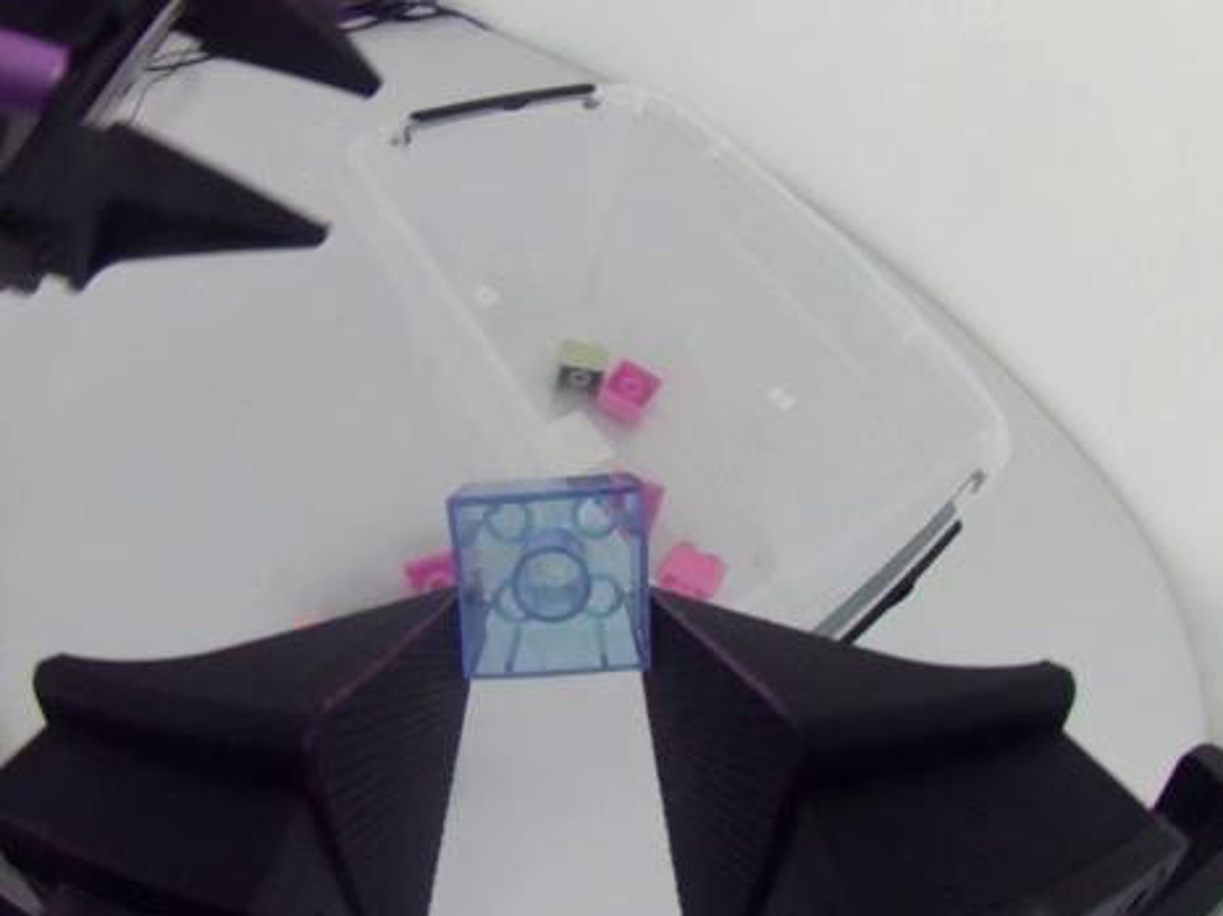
Please work out how wide the translucent blue brick at pixel (549, 534) is.
[A] 0.045m
[B] 0.030m
Answer: [B]
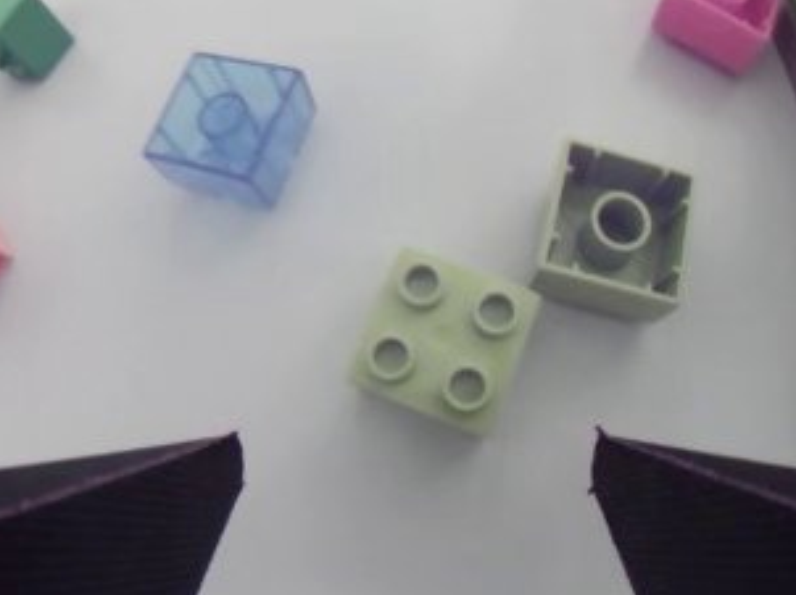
Please work out how wide the lime-green duplo brick at pixel (444, 343) is.
[A] 0.050m
[B] 0.011m
[C] 0.018m
[D] 0.030m
Answer: [D]
